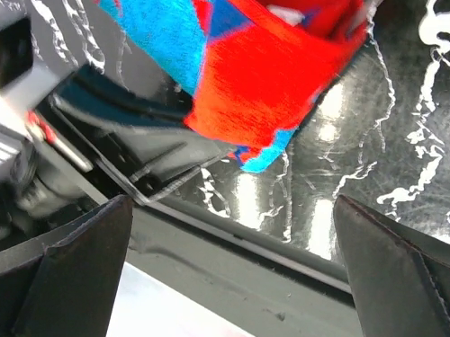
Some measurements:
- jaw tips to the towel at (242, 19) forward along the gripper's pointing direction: 0.07m
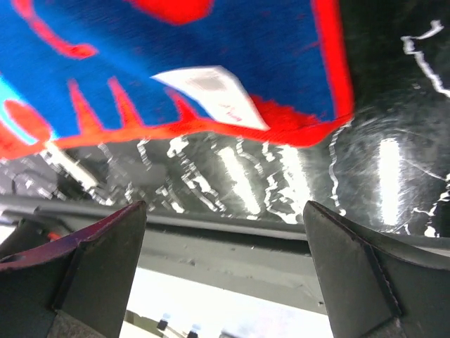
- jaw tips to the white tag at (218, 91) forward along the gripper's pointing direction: 0.04m
